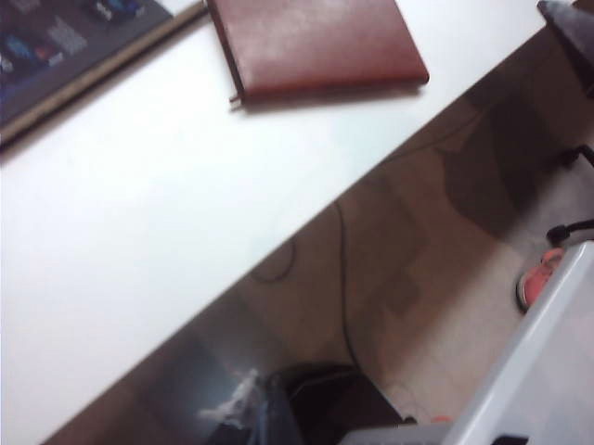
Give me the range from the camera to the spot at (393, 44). 46.5 cm
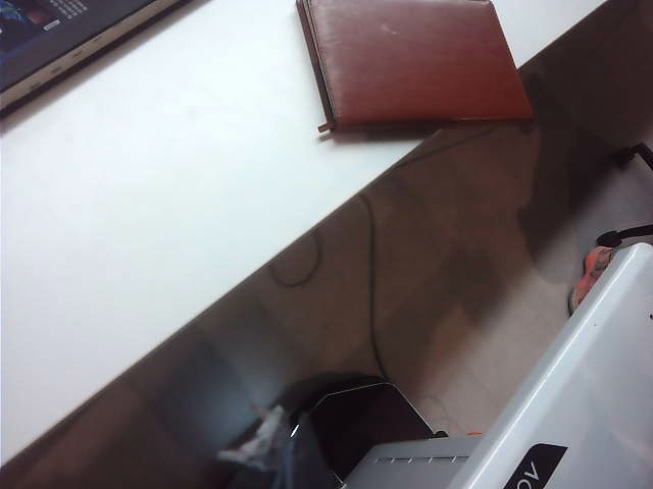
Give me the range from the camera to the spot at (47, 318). 28.6 cm
